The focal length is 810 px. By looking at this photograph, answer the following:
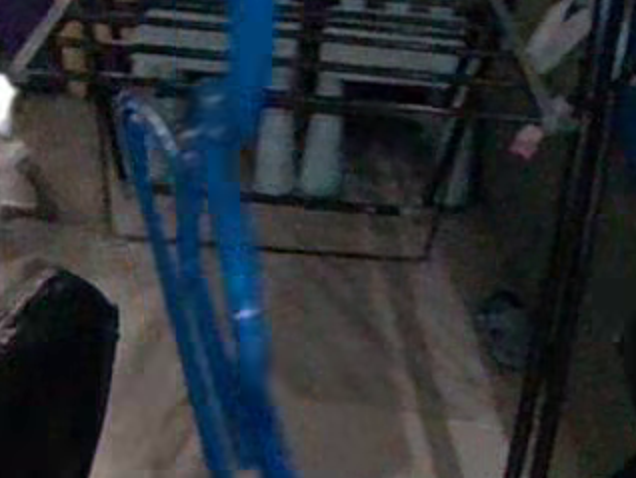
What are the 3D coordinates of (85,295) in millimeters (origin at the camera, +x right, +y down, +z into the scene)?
(-28, 7, 96)

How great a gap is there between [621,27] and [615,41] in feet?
0.039

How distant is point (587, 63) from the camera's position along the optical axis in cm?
70.4

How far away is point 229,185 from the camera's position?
13.8 centimetres

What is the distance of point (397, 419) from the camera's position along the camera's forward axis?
1040 millimetres

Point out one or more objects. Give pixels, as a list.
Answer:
- blue hanger [245,349]

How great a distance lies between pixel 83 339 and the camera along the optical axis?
9.0 cm

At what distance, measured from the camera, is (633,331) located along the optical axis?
0.338 ft

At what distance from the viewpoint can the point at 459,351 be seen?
114.2 cm

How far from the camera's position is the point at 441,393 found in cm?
107.9

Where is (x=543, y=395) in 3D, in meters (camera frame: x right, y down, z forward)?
(0.212, 0.147, 0.759)

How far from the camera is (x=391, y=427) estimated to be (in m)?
1.031
